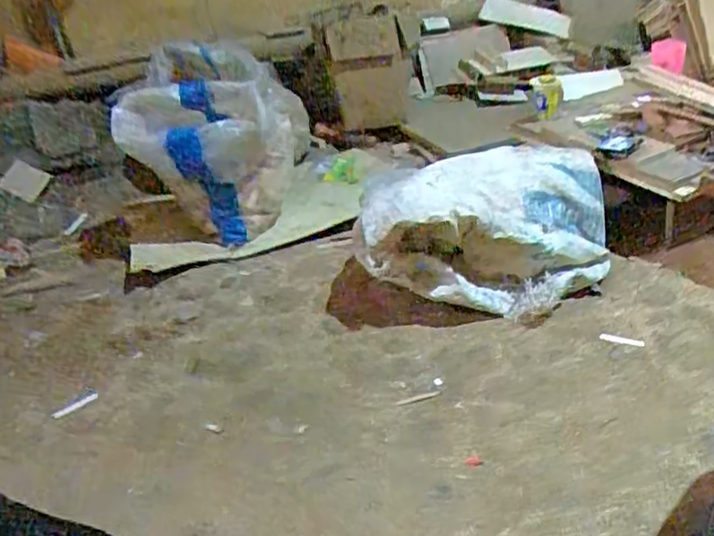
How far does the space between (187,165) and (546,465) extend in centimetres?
96.0

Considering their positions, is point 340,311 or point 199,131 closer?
point 340,311

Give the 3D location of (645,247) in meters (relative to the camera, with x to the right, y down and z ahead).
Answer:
(0.590, -0.044, 1.226)

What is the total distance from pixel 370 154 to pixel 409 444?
1.204 m

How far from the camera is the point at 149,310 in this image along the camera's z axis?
1.302m

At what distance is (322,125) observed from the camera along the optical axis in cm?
193.9

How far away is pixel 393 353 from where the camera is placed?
3.415 feet

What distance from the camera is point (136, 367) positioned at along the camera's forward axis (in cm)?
118.5

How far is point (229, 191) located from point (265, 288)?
235 millimetres

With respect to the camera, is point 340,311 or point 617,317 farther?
point 340,311

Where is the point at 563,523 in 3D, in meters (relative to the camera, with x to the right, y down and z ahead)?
(0.243, 0.306, 0.710)

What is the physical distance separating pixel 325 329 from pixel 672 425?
1.922ft

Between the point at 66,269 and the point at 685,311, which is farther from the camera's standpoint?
the point at 66,269

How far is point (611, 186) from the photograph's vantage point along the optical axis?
1173 mm

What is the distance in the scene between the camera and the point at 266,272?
1366 millimetres

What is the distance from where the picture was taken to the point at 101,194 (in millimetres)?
1600

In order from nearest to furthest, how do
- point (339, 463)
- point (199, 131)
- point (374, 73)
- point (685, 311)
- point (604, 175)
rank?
point (339, 463), point (685, 311), point (604, 175), point (199, 131), point (374, 73)

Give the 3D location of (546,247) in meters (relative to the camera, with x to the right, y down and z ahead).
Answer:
(0.325, -0.036, 1.061)

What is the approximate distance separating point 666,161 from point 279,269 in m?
0.803

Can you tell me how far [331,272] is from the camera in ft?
4.156

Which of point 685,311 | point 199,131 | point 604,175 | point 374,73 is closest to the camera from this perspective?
point 685,311

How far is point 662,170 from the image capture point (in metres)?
1.141

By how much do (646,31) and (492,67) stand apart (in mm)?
784
